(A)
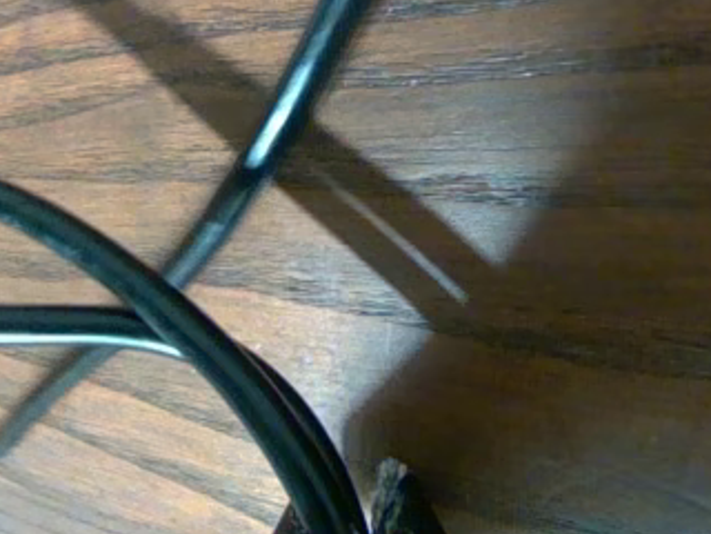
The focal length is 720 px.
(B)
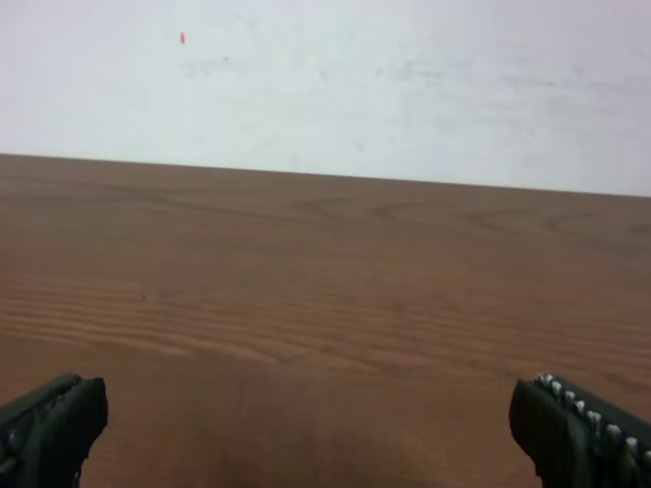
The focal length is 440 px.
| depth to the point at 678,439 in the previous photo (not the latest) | 73 mm |
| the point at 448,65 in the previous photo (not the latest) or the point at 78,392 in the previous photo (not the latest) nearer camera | The point at 448,65 in the previous photo (not the latest) |
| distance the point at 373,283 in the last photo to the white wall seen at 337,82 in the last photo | 285 mm |
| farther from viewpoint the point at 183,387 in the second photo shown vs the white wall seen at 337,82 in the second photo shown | The white wall seen at 337,82 in the second photo shown |
